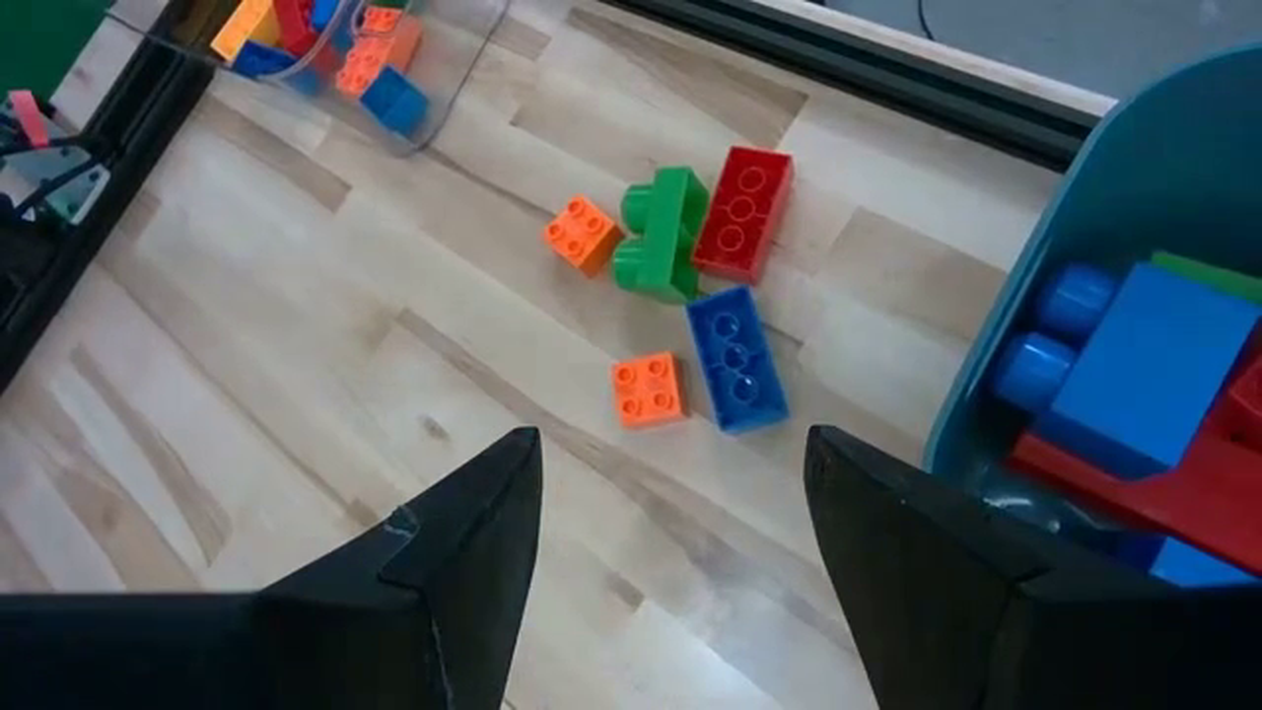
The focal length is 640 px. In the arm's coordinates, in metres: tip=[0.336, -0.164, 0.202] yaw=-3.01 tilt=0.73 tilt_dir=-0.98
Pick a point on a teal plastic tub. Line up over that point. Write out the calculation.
Teal plastic tub: at (1164, 178)
Spot straight below the gripper: (819, 508)
Gap right in the image: about 0.128 m
Gap up in the image: about 0.103 m
Image right, in the arm's axes = (cos(yaw), sin(yaw)) = (cos(-3.01), sin(-3.01)) = (-0.991, -0.131)
Image up, in the arm's axes = (-sin(yaw), cos(yaw)) = (0.131, -0.991)
Move = gap right * image right + gap up * image up = 0.128 * (-0.991, -0.131) + 0.103 * (0.131, -0.991) = (-0.113, -0.119) m
New position = tip + move = (0.336, -0.164) + (-0.113, -0.119) = (0.223, -0.283) m
Distance to move = sqrt((-0.113)^2 + (-0.119)^2) = 0.164 m
Lined up already (within 0.02 m)? 0.164 >= 0.02, so no
